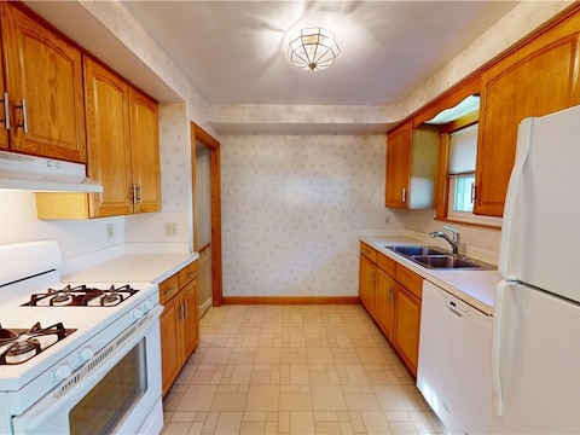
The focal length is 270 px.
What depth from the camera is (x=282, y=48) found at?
185 centimetres

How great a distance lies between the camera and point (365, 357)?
2.39 m

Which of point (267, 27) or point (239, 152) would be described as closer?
point (267, 27)

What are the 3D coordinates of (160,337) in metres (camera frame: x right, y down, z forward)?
(-0.76, 0.70, 1.59)

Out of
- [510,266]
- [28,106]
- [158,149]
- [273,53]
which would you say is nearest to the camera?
[510,266]

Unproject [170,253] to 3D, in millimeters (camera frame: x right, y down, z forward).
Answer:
(-1031, 307, 2347)

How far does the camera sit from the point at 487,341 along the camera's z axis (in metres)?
1.25

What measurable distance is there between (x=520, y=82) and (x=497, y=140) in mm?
306

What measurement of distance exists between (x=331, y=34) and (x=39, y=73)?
1539 millimetres

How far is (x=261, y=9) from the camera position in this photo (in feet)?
4.83

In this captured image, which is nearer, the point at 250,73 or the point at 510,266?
the point at 510,266

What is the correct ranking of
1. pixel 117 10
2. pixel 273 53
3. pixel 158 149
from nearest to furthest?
pixel 117 10 < pixel 273 53 < pixel 158 149

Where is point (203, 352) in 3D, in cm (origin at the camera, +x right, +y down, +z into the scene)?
(-78, 121, 245)

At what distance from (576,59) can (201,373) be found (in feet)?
9.50

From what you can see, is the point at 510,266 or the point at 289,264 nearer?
the point at 510,266

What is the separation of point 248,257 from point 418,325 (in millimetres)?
2158

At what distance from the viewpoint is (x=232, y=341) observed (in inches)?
104

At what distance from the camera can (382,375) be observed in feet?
7.03

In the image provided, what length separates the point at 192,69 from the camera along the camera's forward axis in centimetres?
216

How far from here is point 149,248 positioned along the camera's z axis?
2.34m

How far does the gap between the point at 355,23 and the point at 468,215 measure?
183 centimetres

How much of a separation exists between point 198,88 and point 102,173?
4.37 feet

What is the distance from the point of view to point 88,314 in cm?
114
